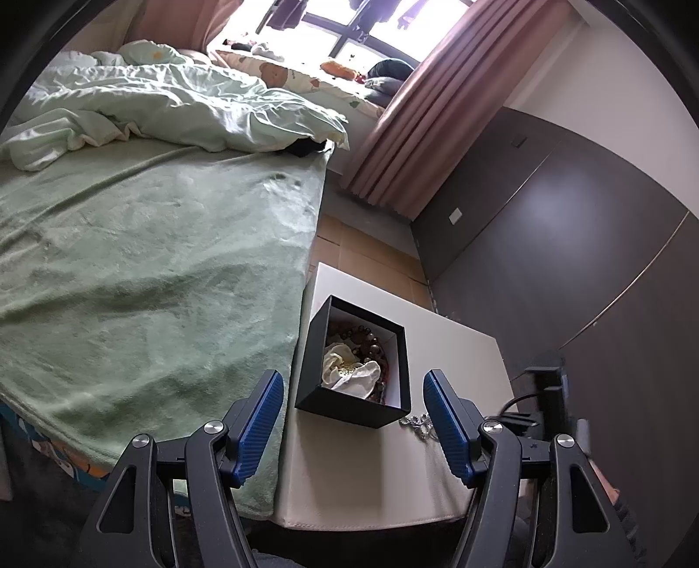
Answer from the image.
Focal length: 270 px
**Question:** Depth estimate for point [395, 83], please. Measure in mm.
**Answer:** 1275 millimetres

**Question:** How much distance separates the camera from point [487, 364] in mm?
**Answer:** 482 millimetres

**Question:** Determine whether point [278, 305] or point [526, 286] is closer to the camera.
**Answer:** point [278, 305]

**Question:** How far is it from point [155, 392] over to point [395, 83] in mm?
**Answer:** 1905 millimetres

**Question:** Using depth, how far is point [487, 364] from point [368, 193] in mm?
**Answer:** 1468 millimetres

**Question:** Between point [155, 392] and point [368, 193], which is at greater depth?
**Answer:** point [368, 193]

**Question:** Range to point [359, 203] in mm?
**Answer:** 1767 millimetres

